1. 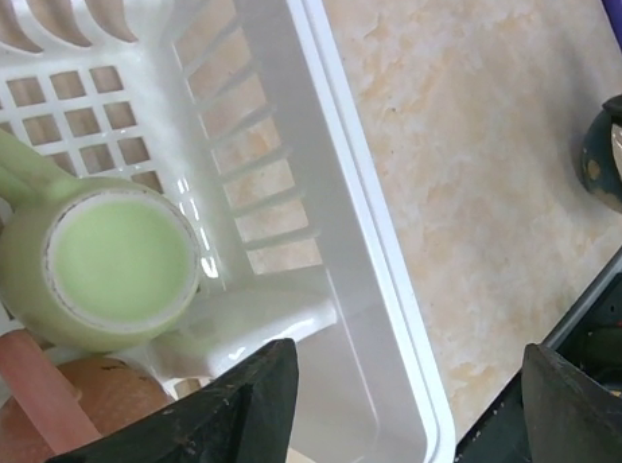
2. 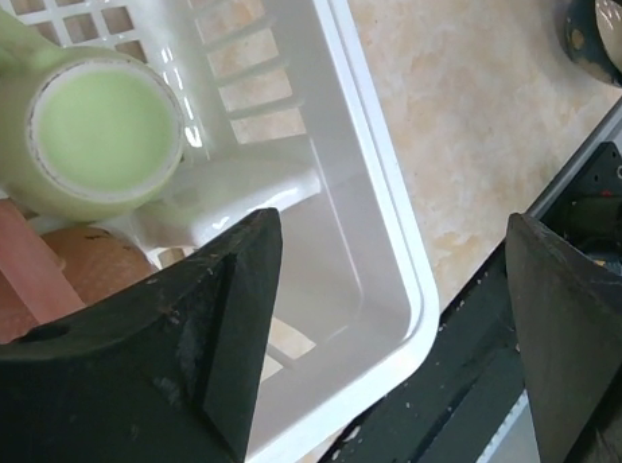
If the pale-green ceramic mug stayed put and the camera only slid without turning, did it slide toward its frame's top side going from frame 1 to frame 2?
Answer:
no
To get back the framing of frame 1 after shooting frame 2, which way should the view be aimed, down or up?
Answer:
up
